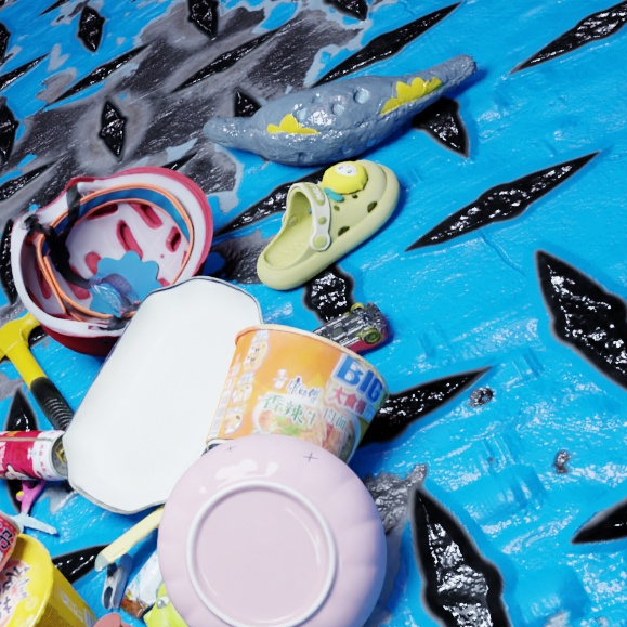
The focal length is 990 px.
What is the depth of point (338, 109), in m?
1.165
